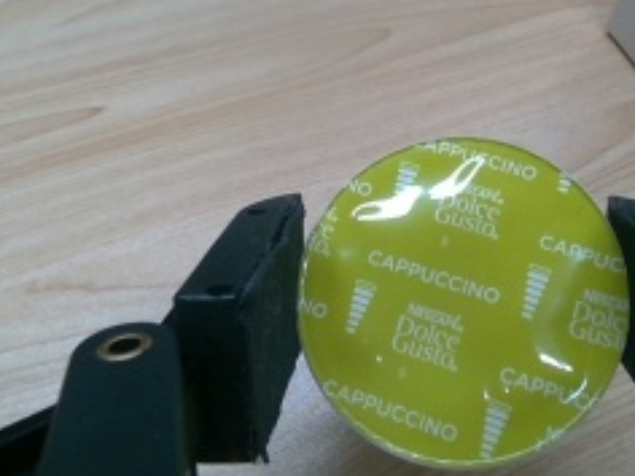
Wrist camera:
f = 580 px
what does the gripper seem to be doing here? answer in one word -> grasping
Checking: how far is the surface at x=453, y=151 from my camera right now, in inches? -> About 3.5 inches
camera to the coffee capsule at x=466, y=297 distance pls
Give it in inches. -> About 3.4 inches
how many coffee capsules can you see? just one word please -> one
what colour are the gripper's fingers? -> black
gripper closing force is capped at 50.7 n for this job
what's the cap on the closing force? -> 50.7 n
